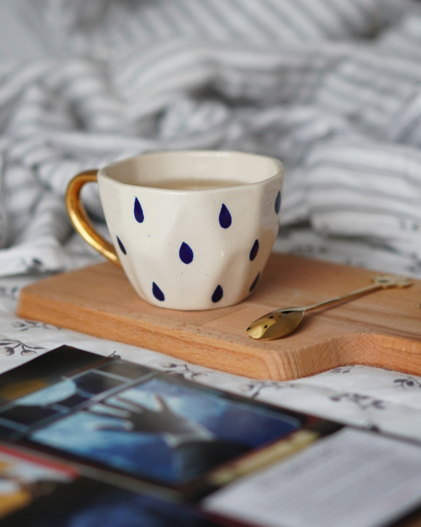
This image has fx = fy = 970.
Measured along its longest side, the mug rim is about 10.5 cm.
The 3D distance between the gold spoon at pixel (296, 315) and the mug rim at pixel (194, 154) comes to 12.4 cm.
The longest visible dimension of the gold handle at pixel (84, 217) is 5.3 cm.
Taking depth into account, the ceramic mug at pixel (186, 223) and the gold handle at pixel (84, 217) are 9.6 cm apart.
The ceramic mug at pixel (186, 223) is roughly 10.8 cm across.
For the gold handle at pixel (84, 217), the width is 0.9 cm.
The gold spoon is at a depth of 48.8 cm.
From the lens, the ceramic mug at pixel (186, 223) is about 48.2 cm away.
